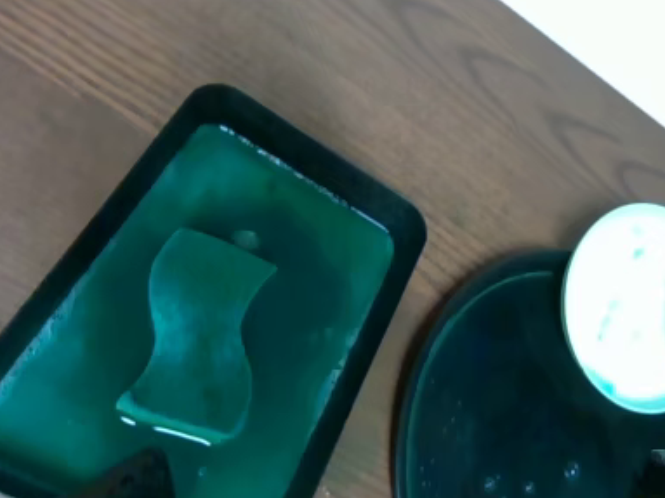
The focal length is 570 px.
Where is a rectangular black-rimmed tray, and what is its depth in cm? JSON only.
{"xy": [217, 106], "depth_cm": 38.7}
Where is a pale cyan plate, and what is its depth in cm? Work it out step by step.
Position in the image: (646, 294)
Endpoints: (645, 203), (645, 412)
Size in the image = 412 - 203 = 209 px
Real size ≈ 18.7 cm
Depth = focal length * real size / size in the image = 570 * 18.7 / 209 = 51.0 cm
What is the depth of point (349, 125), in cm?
45.5
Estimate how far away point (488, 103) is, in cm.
53.2
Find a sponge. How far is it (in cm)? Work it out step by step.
Position in the image: (186, 399)
Endpoints: (175, 436), (225, 241)
Size in the image = sqrt((225 - 175)^2 + (436 - 241)^2) = 201 px
Real size ≈ 12.5 cm
Depth = focal length * real size / size in the image = 570 * 12.5 / 201 = 35.4 cm
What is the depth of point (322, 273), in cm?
40.6
